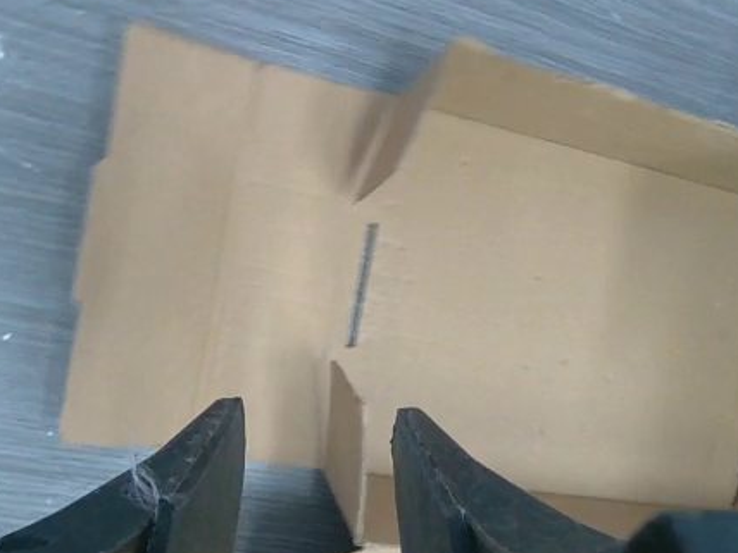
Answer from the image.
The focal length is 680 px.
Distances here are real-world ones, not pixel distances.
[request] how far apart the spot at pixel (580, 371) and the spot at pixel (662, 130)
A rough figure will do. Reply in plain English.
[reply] roughly 0.12 metres
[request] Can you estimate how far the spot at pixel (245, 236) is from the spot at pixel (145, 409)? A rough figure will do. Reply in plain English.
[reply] I get 0.09 metres.
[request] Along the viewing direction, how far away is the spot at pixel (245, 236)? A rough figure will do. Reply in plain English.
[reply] That's 0.30 metres.
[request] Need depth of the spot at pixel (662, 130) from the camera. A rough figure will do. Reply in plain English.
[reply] The depth is 0.32 metres.
